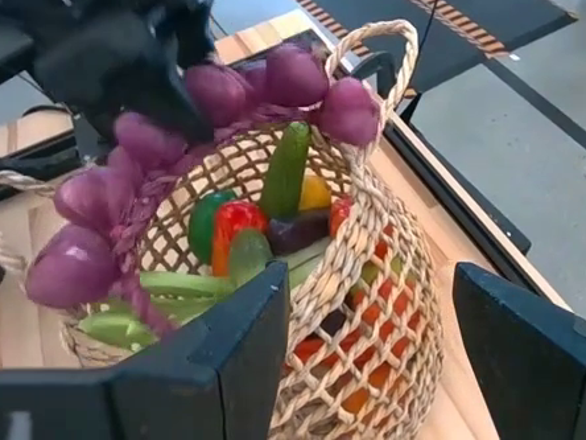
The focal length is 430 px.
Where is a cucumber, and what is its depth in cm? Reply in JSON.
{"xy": [285, 169], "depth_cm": 42.7}
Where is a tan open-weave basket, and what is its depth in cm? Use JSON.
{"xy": [312, 415], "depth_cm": 29.3}
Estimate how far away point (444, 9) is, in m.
2.156
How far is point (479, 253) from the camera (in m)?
0.521
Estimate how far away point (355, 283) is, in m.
0.304
